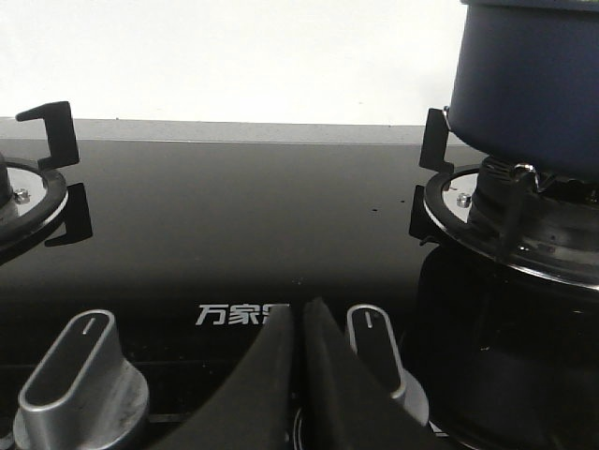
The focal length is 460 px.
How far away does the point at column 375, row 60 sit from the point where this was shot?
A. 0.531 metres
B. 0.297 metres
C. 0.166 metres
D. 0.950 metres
A
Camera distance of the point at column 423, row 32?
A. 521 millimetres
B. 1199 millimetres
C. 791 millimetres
A
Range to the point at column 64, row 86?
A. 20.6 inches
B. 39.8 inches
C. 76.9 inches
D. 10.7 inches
A
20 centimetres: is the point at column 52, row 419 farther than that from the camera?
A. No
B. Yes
A
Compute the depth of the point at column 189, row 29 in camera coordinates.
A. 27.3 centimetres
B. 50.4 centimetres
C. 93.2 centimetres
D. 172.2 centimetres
B
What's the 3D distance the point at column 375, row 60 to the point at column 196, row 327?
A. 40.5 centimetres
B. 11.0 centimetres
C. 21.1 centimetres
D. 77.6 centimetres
A
